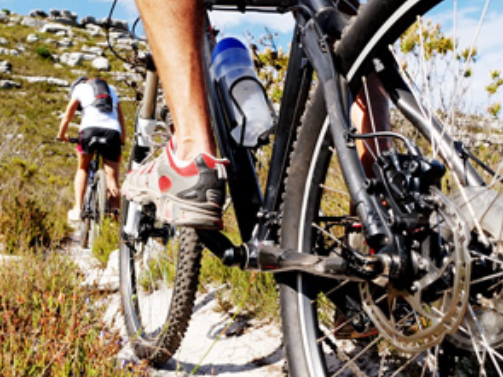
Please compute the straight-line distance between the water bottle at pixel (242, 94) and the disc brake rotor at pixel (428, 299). About 0.432 meters apart.
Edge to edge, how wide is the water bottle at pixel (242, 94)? Maybe 0.066 meters.
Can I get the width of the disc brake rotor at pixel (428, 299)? Somewhere near 0.157 meters.
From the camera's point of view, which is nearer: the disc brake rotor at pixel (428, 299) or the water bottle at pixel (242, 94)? The disc brake rotor, it seems.
